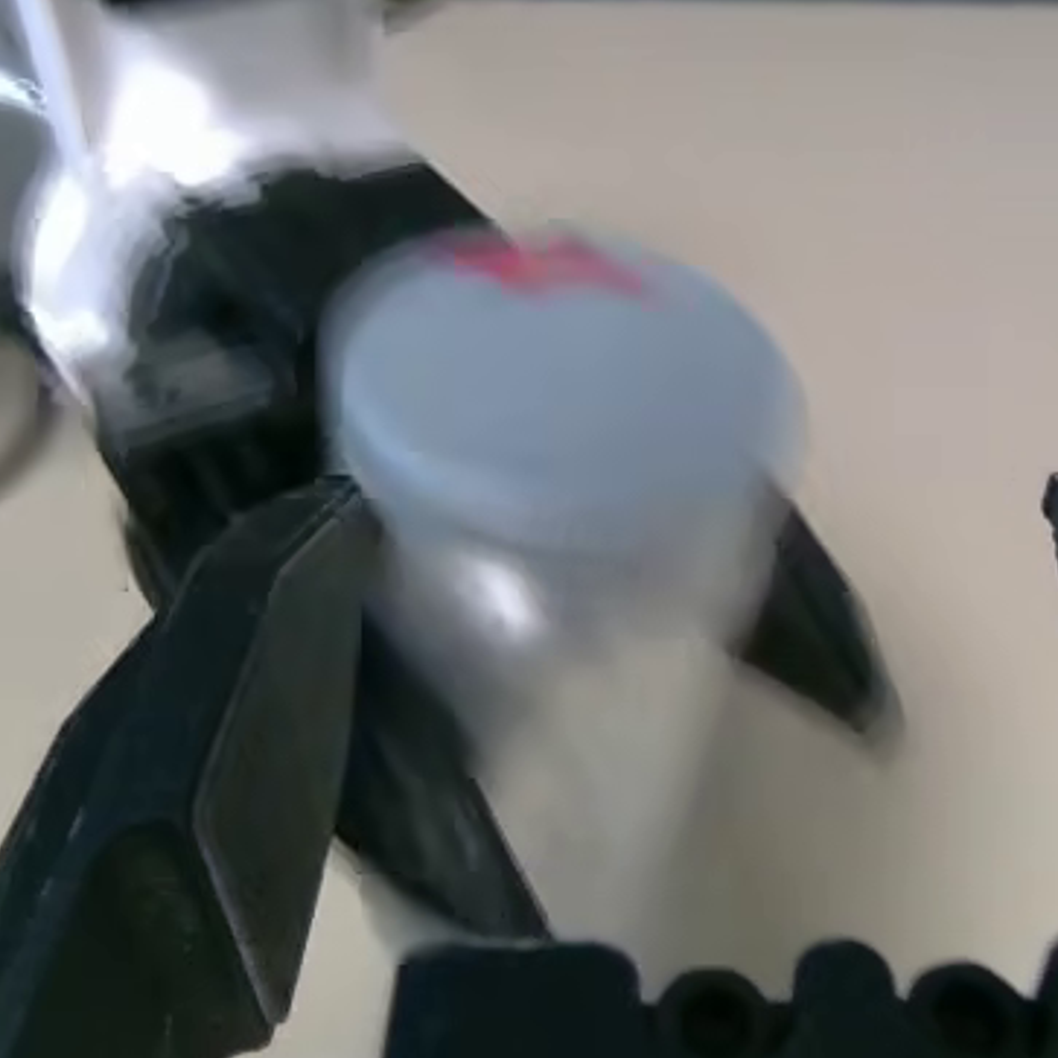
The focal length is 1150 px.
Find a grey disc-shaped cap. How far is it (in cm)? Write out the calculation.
Location: (555, 392)
Edge pixels: (327, 393), (794, 393)
Size in pixels = 794 - 327 = 467 px
Actual size ≈ 5.2 cm
Depth = focal length × actual size / size in pixels = 1150 × 5.2 / 467 = 12.8 cm
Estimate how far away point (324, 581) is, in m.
0.104
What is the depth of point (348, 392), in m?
0.123
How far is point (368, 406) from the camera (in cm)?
12.1
